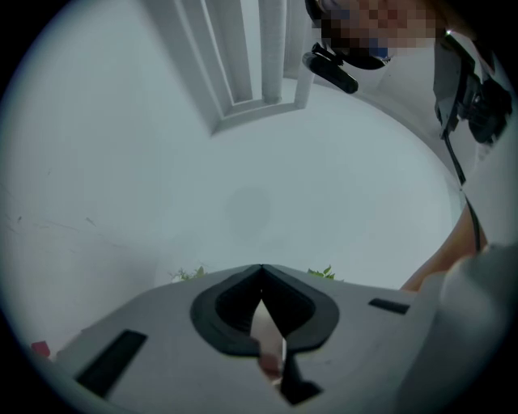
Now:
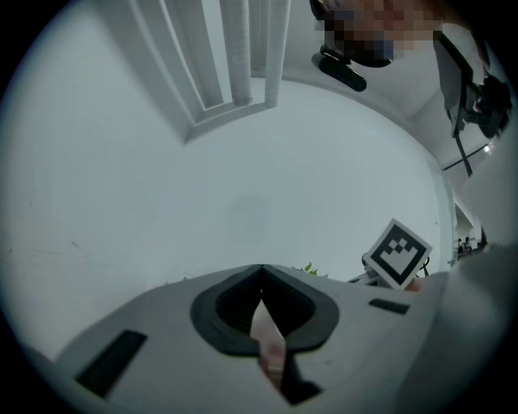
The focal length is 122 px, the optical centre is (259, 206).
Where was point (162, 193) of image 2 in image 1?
[184, 181]
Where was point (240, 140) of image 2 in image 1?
[268, 137]
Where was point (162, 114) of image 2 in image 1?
[193, 103]
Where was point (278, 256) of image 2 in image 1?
[296, 257]
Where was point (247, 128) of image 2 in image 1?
[275, 127]
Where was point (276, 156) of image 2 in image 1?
[302, 157]
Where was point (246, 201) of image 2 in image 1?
[270, 198]
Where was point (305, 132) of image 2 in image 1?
[332, 136]
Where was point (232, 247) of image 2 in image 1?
[251, 242]
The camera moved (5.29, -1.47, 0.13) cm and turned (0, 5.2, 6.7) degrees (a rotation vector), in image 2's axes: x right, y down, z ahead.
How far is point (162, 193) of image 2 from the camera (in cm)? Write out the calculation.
Match in image 1: (184, 181)
Lens distortion: too large to triangulate
Estimated depth ≈ 55.6 cm
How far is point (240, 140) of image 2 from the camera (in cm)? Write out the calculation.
Match in image 1: (268, 137)
Lens distortion: too large to triangulate
Estimated depth ≈ 63.3 cm
